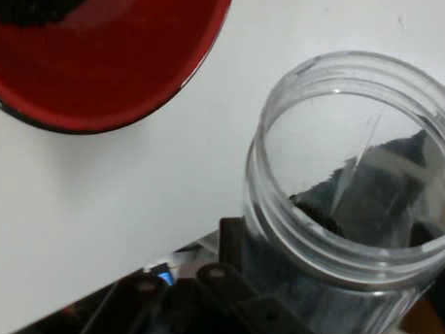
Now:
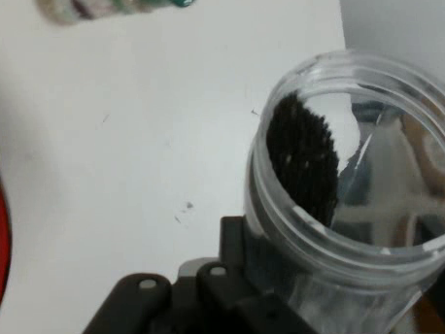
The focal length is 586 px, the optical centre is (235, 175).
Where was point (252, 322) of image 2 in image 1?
on the gripper
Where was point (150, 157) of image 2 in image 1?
[311, 16]
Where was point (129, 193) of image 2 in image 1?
[283, 41]
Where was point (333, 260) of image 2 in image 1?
moved
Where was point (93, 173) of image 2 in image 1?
[267, 5]
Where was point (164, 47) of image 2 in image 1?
out of view
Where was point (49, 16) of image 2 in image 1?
out of view
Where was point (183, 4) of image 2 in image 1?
out of view
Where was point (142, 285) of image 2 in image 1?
on the gripper
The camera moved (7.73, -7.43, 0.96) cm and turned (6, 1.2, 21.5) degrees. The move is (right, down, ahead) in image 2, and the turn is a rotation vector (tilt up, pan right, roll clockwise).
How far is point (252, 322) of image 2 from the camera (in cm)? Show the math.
Same point in image 1: it moves with the camera, so can't triangulate
Depth by eye ≈ 11.2 cm
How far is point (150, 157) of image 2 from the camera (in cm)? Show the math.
Same point in image 1: (311, 16)
Lens distortion: small
Without the rotation = (311, 16) rotated by (-6, -1.2, -21.5) degrees = (246, 65)
Disparity in x = 246 - 150 = 96 px
Pixels from centre = 246 - 235 = 11 px
Depth = (focal length × move right - pixels from centre × move ahead) / disparity = (586 × 7.73 - 11 × 0.96) / 96 = (4529.78 - 10.56) / 96 = 4519.22 / 96 = 47.1 cm
